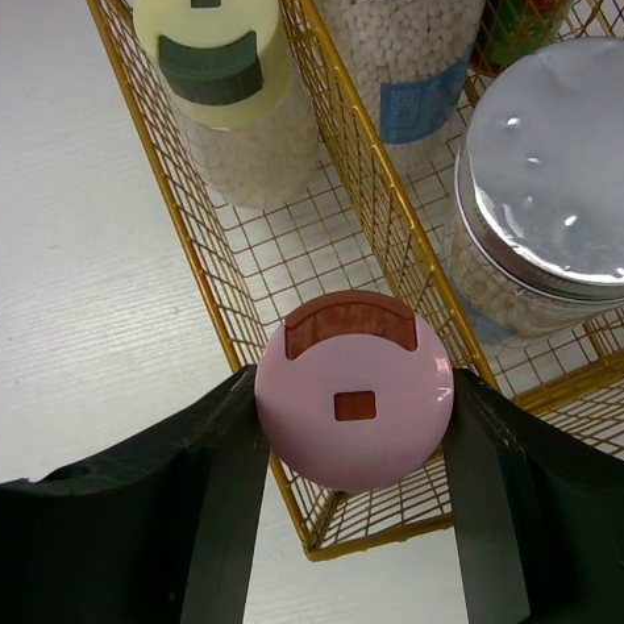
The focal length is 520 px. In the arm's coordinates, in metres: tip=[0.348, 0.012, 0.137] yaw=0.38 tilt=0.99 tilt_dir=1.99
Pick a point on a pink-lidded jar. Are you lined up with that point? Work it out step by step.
Pink-lidded jar: pixel (352, 411)
Spot straight below the gripper: (355, 378)
Error right in the image ≈ 0.001 m
Error up in the image ≈ -0.008 m
Image right, in the arm's axes = (cos(yaw), sin(yaw)) = (cos(0.38), sin(0.38)) = (0.929, 0.371)
Image up, in the arm's axes = (-sin(yaw), cos(yaw)) = (-0.371, 0.929)
Move = error right * image right + error up * image up = 0.001 * (0.929, 0.371) + (-0.008) * (-0.371, 0.929) = (0.004, -0.007) m
Target = tip + move = (0.348, 0.012) + (0.004, -0.007) = (0.352, 0.005) m
Distance to move = sqrt(0.004^2 + (-0.007)^2) = 0.008 m
Lined up (within 0.02 m)? 0.008 < 0.02, so yes
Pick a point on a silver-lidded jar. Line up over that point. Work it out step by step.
Silver-lidded jar: pixel (595, 162)
Spot straight below the gripper: (355, 378)
Error right in the image ≈ 0.053 m
Error up in the image ≈ 0.043 m
Image right, in the arm's axes = (cos(yaw), sin(yaw)) = (cos(0.38), sin(0.38)) = (0.929, 0.371)
Image up, in the arm's axes = (-sin(yaw), cos(yaw)) = (-0.371, 0.929)
Move = error right * image right + error up * image up = 0.053 * (0.929, 0.371) + 0.043 * (-0.371, 0.929) = (0.033, 0.060) m
Target = tip + move = (0.348, 0.012) + (0.033, 0.060) = (0.381, 0.072) m
Distance to move = sqrt(0.033^2 + 0.060^2) = 0.068 m
Already lined up (within 0.02 m)? 0.068 >= 0.02, so no
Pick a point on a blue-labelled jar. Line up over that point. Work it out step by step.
Blue-labelled jar: pixel (415, 58)
Spot straight below the gripper: (355, 378)
Error right in the image ≈ 0.019 m
Error up in the image ≈ 0.099 m
Image right, in the arm's axes = (cos(yaw), sin(yaw)) = (cos(0.38), sin(0.38)) = (0.929, 0.371)
Image up, in the arm's axes = (-sin(yaw), cos(yaw)) = (-0.371, 0.929)
Move = error right * image right + error up * image up = 0.019 * (0.929, 0.371) + 0.099 * (-0.371, 0.929) = (-0.019, 0.099) m
Target = tip + move = (0.348, 0.012) + (-0.019, 0.099) = (0.329, 0.111) m
Distance to move = sqrt((-0.019)^2 + 0.099^2) = 0.101 m
Already lined up (within 0.02 m)? 0.101 >= 0.02, so no
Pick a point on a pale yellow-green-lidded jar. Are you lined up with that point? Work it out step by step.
Pale yellow-green-lidded jar: pixel (215, 73)
Spot straight below the gripper: (355, 378)
Error right in the image ≈ -0.043 m
Error up in the image ≈ 0.094 m
Image right, in the arm's axes = (cos(yaw), sin(yaw)) = (cos(0.38), sin(0.38)) = (0.929, 0.371)
Image up, in the arm's axes = (-sin(yaw), cos(yaw)) = (-0.371, 0.929)
Move = error right * image right + error up * image up = -0.043 * (0.929, 0.371) + 0.094 * (-0.371, 0.929) = (-0.075, 0.071) m
Target = tip + move = (0.348, 0.012) + (-0.075, 0.071) = (0.273, 0.083) m
Distance to move = sqrt((-0.075)^2 + 0.071^2) = 0.103 m
Lined up (within 0.02 m)? 0.103 >= 0.02, so no
